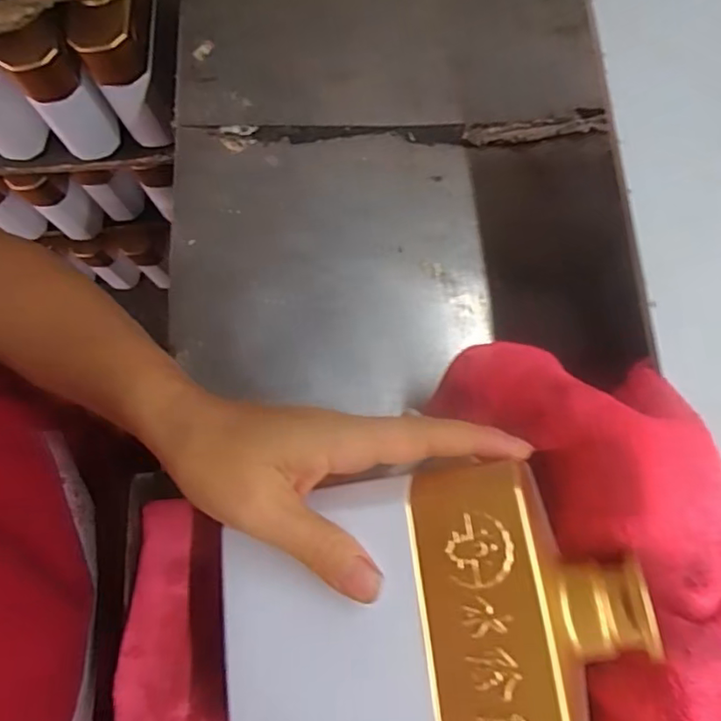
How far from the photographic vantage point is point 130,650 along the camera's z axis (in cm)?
28.4

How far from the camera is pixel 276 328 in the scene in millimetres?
381

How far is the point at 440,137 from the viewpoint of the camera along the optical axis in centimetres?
42.8

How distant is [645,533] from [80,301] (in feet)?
0.94

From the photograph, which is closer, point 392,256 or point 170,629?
point 170,629

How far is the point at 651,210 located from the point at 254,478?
426mm

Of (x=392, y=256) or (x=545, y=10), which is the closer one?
(x=392, y=256)

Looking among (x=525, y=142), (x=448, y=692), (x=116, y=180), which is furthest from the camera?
(x=116, y=180)

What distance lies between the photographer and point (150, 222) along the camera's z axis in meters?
0.76

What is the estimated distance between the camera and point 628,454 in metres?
0.23

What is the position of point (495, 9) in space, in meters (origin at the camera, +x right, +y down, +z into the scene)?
(0.105, -0.275, 0.448)

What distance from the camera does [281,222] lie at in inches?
15.83

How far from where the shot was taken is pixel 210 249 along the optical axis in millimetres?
391

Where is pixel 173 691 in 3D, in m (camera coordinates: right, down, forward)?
(-0.089, 0.157, 0.279)

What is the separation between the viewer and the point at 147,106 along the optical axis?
53.7 cm

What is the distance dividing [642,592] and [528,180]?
301mm

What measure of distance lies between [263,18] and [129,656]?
43.9 centimetres

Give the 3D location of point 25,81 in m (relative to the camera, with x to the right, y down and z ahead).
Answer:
(-0.295, -0.246, 0.494)

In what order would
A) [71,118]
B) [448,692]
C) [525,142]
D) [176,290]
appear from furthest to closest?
1. [71,118]
2. [525,142]
3. [176,290]
4. [448,692]

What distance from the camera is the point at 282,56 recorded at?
43.4 centimetres

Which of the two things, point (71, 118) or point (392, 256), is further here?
point (71, 118)

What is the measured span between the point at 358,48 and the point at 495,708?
0.43 m

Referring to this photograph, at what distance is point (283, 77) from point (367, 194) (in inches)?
4.58
